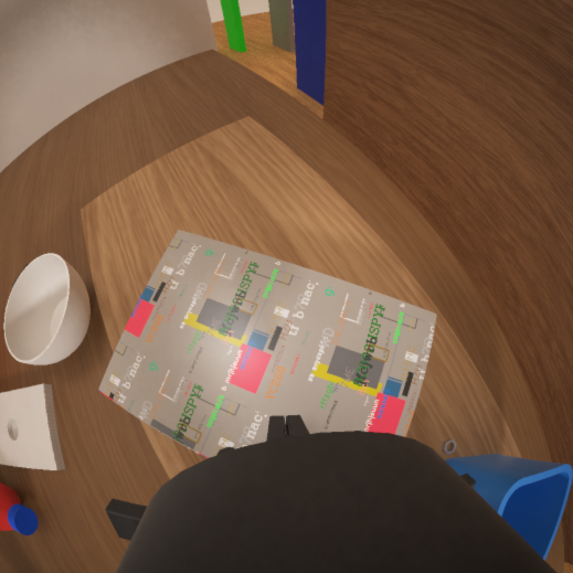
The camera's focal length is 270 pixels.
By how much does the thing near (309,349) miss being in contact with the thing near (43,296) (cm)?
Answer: ~4.1cm
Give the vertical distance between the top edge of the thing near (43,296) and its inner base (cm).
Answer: ~4.6cm
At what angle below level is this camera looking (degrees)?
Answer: ~67 deg
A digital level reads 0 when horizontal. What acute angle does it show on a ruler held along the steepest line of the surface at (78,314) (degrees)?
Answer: ~79 deg
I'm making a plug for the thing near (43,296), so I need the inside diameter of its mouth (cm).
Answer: ~8.9cm
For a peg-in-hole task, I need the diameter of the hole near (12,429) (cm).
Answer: ~2.3cm
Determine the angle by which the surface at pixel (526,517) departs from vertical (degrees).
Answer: ~0 deg
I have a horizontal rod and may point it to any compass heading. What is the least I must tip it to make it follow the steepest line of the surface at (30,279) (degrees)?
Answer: ~84 deg
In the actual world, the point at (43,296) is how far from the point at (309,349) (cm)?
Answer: ~24.5cm
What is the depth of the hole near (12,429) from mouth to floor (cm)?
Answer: ~0.7cm
